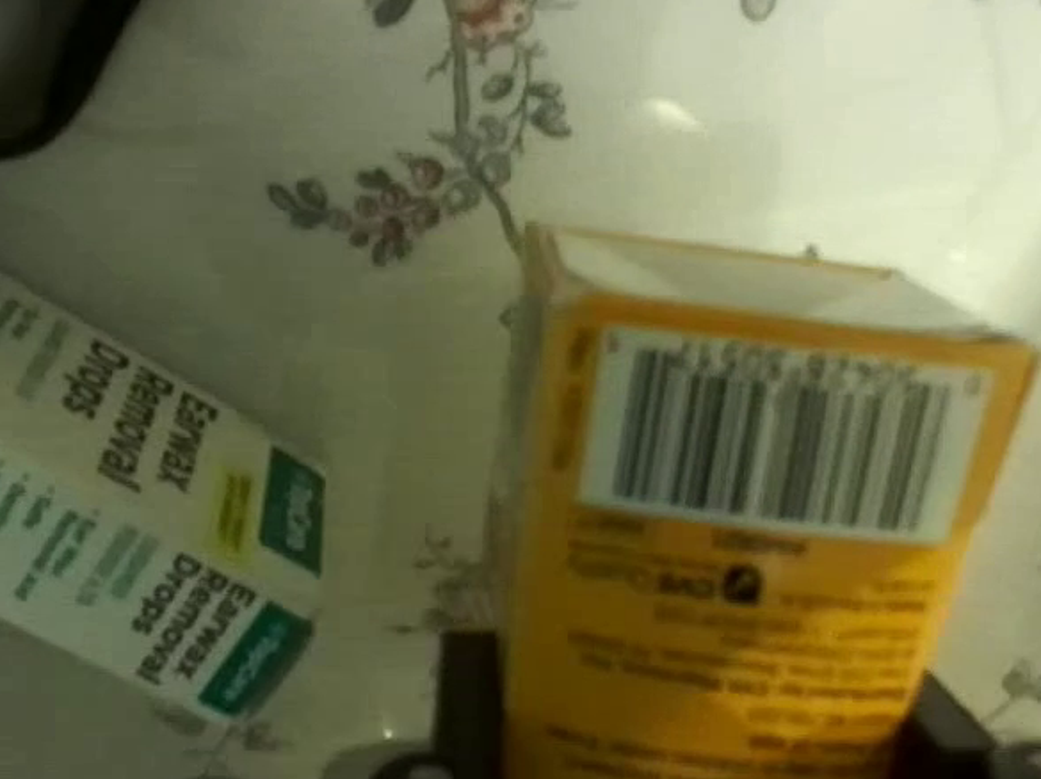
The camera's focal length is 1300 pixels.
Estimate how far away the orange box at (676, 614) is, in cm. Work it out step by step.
Actual size: about 4.6 cm
Opposite edges: (504, 591), (934, 649)
Size in pixels = sqrt((934 - 504)^2 + (649 - 591)^2) = 434 px
Distance from the camera = focal length * actual size / size in pixels = 1300 * 4.6 / 434 = 13.8 cm
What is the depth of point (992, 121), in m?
0.20
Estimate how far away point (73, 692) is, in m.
0.24
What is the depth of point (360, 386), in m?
0.22
